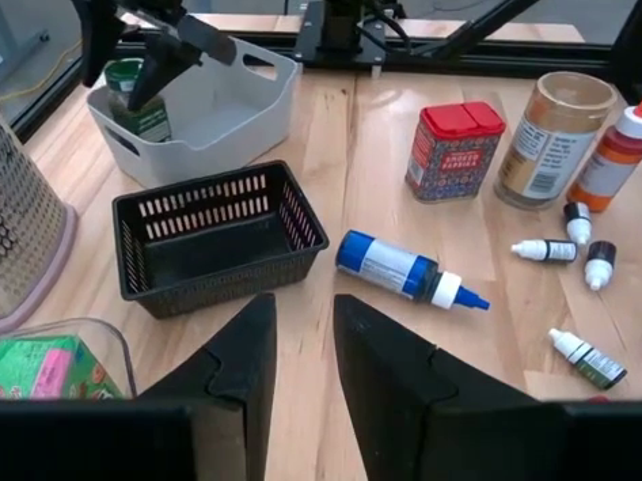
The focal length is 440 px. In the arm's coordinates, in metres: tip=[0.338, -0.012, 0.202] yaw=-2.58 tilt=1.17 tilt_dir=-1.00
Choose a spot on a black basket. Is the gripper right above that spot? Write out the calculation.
Black basket: pixel (223, 238)
Where the gripper would land: below the image
Error right in the image ~ -0.056 m
Error up in the image ~ 0.234 m
Image right, in the arm's axes = (cos(yaw), sin(yaw)) = (cos(-2.58), sin(-2.58)) = (-0.846, -0.533)
Image up, in the arm's axes = (-sin(yaw), cos(yaw)) = (0.533, -0.846)
Move = error right * image right + error up * image up = -0.056 * (-0.846, -0.533) + 0.234 * (0.533, -0.846) = (0.172, -0.168) m
Target = tip + move = (0.338, -0.012) + (0.172, -0.168) = (0.510, -0.180) m
Length of the move = sqrt(0.172**2 + (-0.168)**2) = 0.240 m
Lined up (within 0.02 m)? 0.240 >= 0.02, so no
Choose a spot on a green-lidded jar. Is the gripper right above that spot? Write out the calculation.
Green-lidded jar: pixel (147, 121)
Where the gripper would land: below the image
Error right in the image ~ -0.136 m
Error up in the image ~ 0.343 m
Image right, in the arm's axes = (cos(yaw), sin(yaw)) = (cos(-2.58), sin(-2.58)) = (-0.846, -0.533)
Image up, in the arm's axes = (-sin(yaw), cos(yaw)) = (0.533, -0.846)
Move = error right * image right + error up * image up = -0.136 * (-0.846, -0.533) + 0.343 * (0.533, -0.846) = (0.298, -0.218) m
Target = tip + move = (0.338, -0.012) + (0.298, -0.218) = (0.636, -0.230) m
Length of the move = sqrt(0.298**2 + (-0.218)**2) = 0.369 m
Lined up (within 0.02 m)? 0.369 >= 0.02, so no
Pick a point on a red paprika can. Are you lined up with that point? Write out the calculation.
Red paprika can: pixel (460, 128)
Where the gripper would land: below the image
Error right in the image ~ 0.155 m
Error up in the image ~ 0.275 m
Image right, in the arm's axes = (cos(yaw), sin(yaw)) = (cos(-2.58), sin(-2.58)) = (-0.846, -0.533)
Image up, in the arm's axes = (-sin(yaw), cos(yaw)) = (0.533, -0.846)
Move = error right * image right + error up * image up = 0.155 * (-0.846, -0.533) + 0.275 * (0.533, -0.846) = (0.015, -0.315) m
Target = tip + move = (0.338, -0.012) + (0.015, -0.315) = (0.353, -0.327) m
Length of the move = sqrt(0.015**2 + (-0.315)**2) = 0.315 m
Lined up (within 0.02 m)? 0.315 >= 0.02, so no
